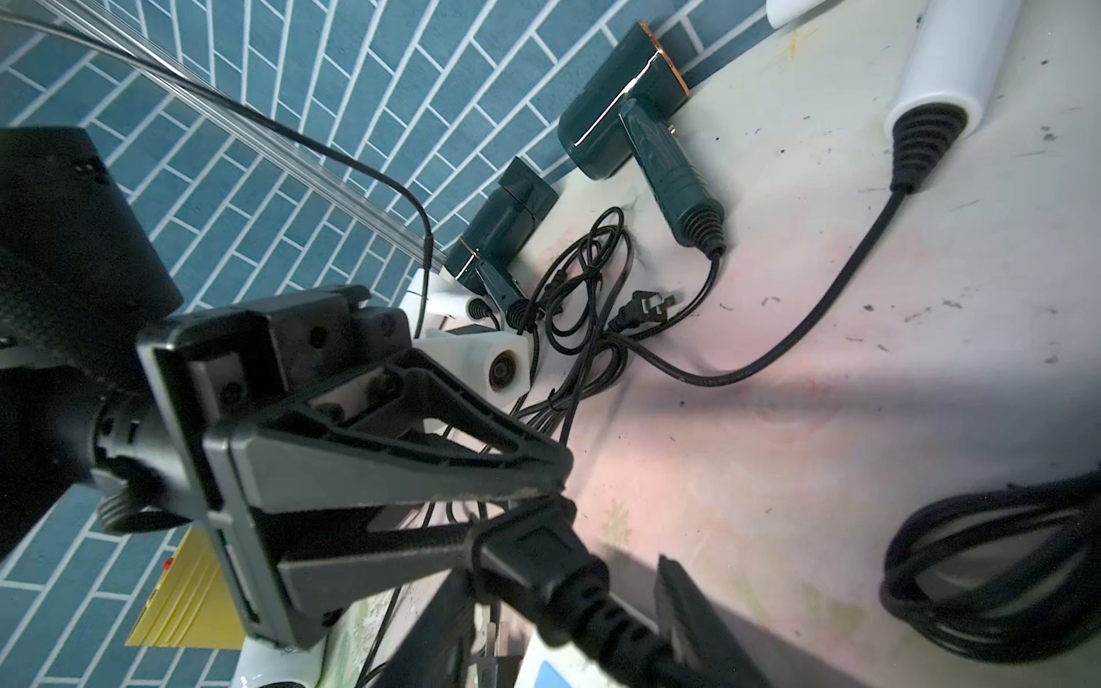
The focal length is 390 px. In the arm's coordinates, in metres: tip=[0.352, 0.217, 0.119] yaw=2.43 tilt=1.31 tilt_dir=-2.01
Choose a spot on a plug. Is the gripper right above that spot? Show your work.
Plug: at (648, 307)
Going straight down, the gripper lands at: (557, 576)
Gap right in the image ≈ -0.001 m
Gap up in the image ≈ 0.162 m
Image right, in the arm's axes = (cos(yaw), sin(yaw)) = (cos(2.43), sin(2.43)) = (-0.757, 0.653)
Image up, in the arm's axes = (-sin(yaw), cos(yaw)) = (-0.653, -0.757)
Move = gap right · image right + gap up · image up = -0.001 · (-0.757, 0.653) + 0.162 · (-0.653, -0.757) = (-0.105, -0.123) m
New position = tip + move = (0.352, 0.217) + (-0.105, -0.123) = (0.247, 0.094) m
Distance to move = √((-0.105)² + (-0.123)²) = 0.162 m
Lined up (within 0.02 m)? 0.162 ≥ 0.02, so no
